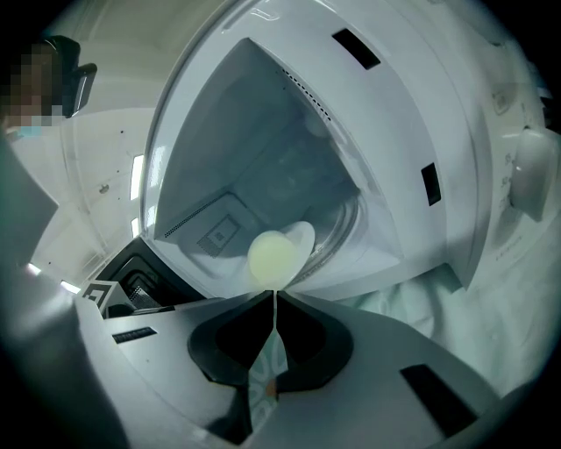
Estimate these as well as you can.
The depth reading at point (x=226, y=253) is 0.314 m.
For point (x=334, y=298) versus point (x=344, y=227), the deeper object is point (x=344, y=227).
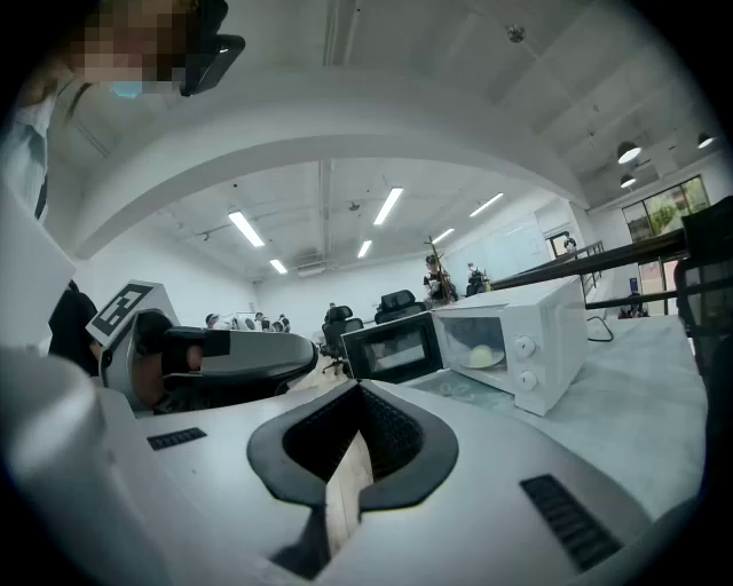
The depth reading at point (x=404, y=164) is 2.766 m.
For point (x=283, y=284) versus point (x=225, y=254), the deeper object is point (x=283, y=284).
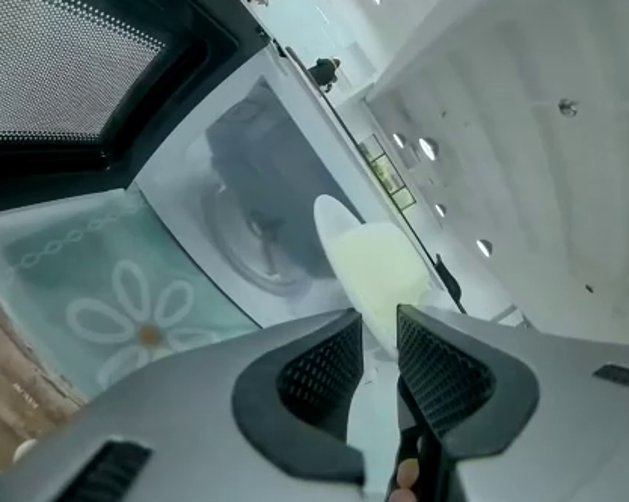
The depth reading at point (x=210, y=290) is 0.317 m.
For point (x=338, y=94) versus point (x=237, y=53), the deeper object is point (x=338, y=94).
